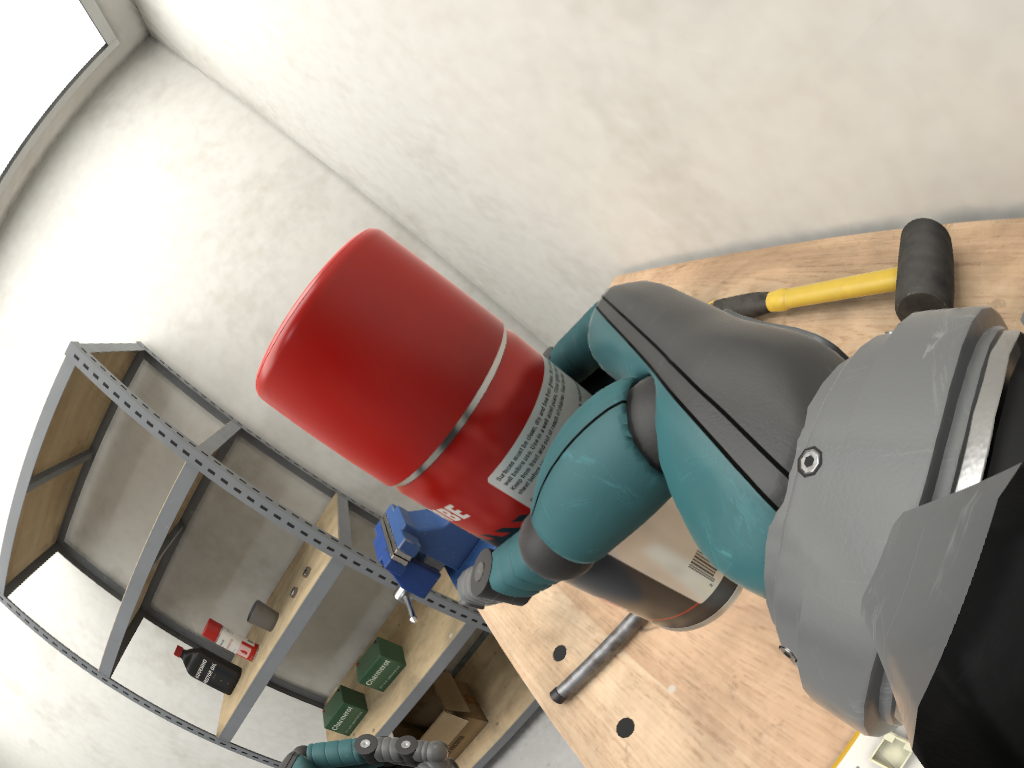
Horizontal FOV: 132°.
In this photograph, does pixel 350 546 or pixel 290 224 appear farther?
pixel 290 224

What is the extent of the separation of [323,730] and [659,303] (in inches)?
86.76

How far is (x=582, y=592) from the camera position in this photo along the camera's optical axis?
16.84 inches

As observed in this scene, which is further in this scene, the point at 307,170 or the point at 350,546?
the point at 307,170

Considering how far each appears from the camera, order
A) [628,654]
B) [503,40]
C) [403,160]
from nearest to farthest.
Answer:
[628,654], [503,40], [403,160]

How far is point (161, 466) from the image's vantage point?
116.1cm

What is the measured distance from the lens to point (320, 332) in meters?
0.10

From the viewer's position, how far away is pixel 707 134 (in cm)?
44.4

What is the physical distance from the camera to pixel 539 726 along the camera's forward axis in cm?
124.8

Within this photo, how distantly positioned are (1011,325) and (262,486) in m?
1.71

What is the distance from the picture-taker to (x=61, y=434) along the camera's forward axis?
2.596 feet

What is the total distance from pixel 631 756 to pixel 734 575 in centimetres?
33.4

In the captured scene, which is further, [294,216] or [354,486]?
[354,486]

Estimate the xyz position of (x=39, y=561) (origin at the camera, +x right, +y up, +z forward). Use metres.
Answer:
(-1.639, -0.616, 0.819)

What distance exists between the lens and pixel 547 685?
0.37m

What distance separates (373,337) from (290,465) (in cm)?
143.4

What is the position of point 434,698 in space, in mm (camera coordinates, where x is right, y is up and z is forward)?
(-313, -1272, 1472)

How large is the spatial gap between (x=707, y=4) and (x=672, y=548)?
466mm

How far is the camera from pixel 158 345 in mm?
1135

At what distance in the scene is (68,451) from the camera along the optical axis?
2.859 feet

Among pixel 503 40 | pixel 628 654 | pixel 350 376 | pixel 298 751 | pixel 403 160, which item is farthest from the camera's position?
pixel 403 160

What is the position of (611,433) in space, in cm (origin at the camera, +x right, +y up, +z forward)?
(2.0, -1.0, 8.8)

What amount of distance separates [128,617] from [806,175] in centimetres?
165.4
